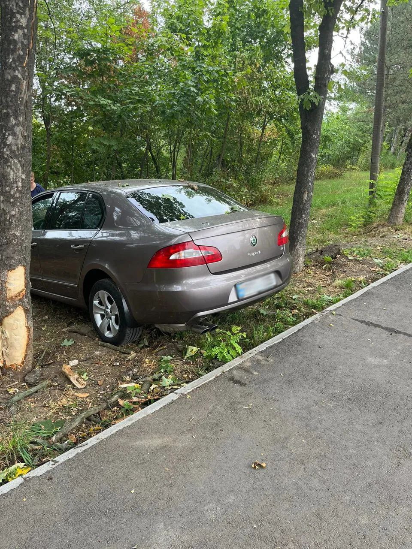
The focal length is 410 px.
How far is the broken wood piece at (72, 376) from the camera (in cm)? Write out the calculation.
Opposite edges: (62, 365), (84, 388)
Real size ≈ 27.0 cm
Apparent size = √((84 - 62)² + (388 - 365)²) = 32 px
Distance = focal length · real size / apparent size = 410 · 27.0 / 32 = 345.9 cm
